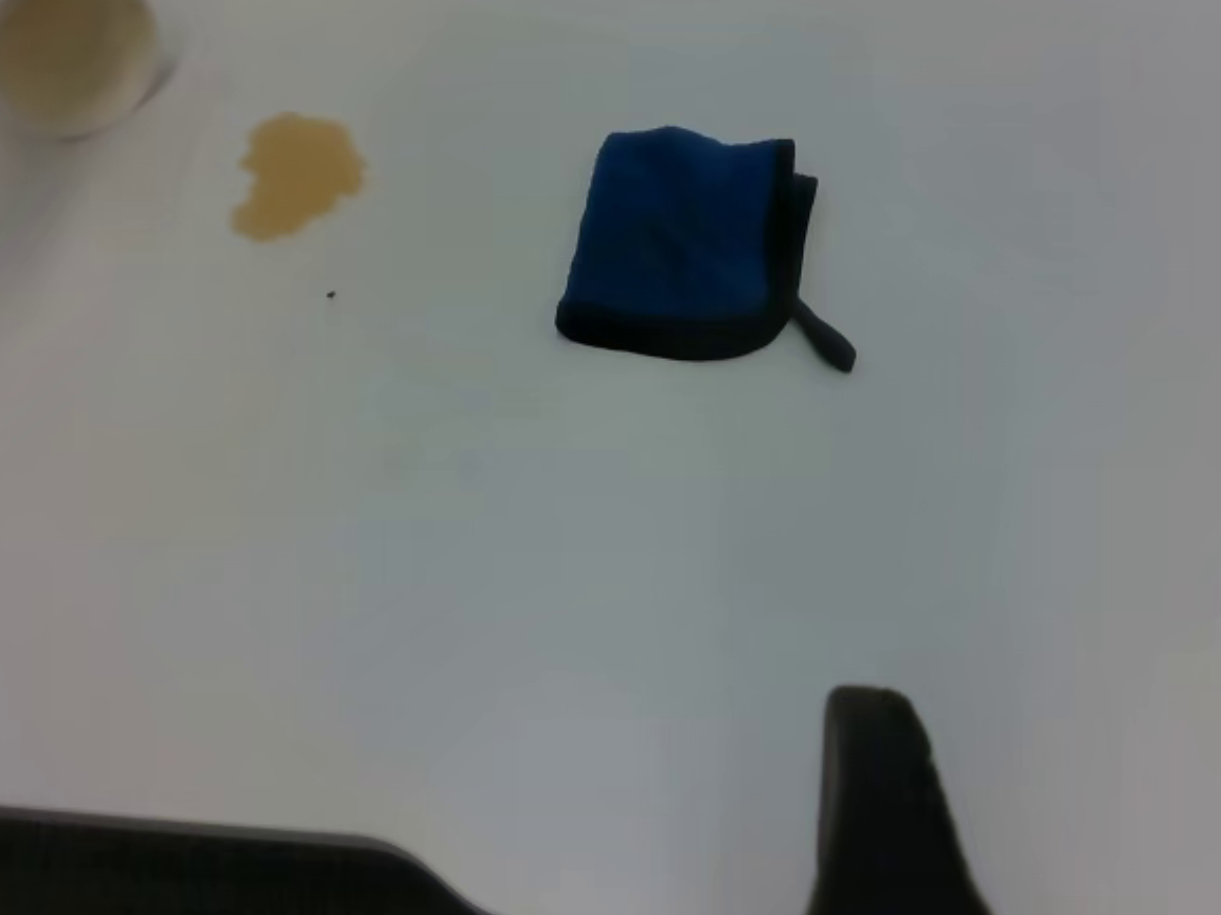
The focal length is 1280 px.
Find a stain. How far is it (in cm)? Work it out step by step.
Location: (298, 176)
Endpoints: (246, 172), (360, 189)
Size in pixels = √((360 − 246)² + (189 − 172)²) = 115 px
True size ≈ 5.9 cm
Distance = focal length × true size ÷ size in pixels = 1280 × 5.9 ÷ 115 = 65.7 cm
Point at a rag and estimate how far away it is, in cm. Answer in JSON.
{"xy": [680, 245], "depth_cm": 58.5}
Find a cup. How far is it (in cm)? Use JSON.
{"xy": [68, 39], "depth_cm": 63.6}
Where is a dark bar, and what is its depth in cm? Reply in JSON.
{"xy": [165, 869], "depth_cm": 46.2}
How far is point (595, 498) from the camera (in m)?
0.537
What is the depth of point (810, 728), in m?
0.483
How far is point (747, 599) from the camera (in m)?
0.512
